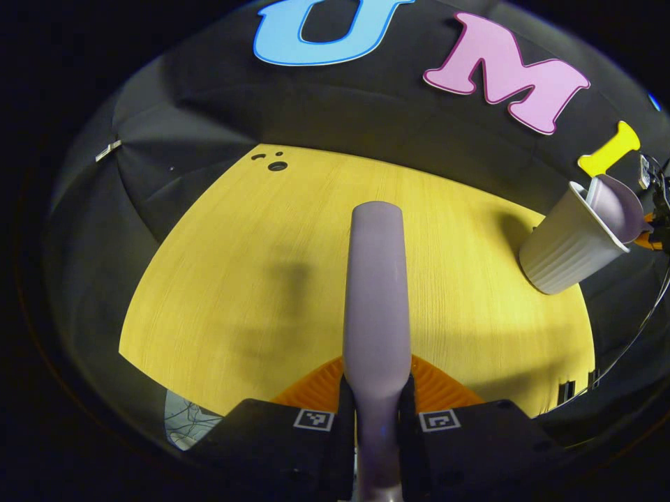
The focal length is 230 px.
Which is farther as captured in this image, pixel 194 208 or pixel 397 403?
pixel 194 208

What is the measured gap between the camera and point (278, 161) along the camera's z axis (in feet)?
1.909

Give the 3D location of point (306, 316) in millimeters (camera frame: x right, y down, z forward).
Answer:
(-47, 114, 328)

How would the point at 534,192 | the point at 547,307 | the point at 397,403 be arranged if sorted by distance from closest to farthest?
1. the point at 397,403
2. the point at 547,307
3. the point at 534,192

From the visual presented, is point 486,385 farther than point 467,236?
No

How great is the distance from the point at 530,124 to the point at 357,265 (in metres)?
0.586

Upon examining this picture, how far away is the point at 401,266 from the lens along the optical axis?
121 mm

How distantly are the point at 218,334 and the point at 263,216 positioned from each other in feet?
0.902

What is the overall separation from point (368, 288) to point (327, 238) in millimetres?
317

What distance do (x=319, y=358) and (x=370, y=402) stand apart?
9.06 inches

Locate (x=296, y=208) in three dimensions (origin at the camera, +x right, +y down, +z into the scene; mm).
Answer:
(-83, -102, 466)

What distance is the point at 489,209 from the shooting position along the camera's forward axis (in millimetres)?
532

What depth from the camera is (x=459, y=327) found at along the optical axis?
324 mm

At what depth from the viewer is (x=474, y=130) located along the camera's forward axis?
38.5 centimetres

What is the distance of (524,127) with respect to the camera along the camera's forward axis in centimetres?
30.8

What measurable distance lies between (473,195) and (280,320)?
25.15 inches

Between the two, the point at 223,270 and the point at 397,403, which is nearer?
the point at 397,403

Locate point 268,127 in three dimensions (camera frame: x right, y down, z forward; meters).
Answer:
(-0.215, -0.409, 0.549)

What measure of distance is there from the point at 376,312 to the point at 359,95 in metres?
0.527

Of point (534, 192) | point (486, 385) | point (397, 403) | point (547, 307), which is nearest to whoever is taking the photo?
point (397, 403)

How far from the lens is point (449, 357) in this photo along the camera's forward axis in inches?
11.44

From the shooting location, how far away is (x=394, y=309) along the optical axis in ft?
0.346

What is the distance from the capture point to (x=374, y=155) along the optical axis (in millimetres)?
580
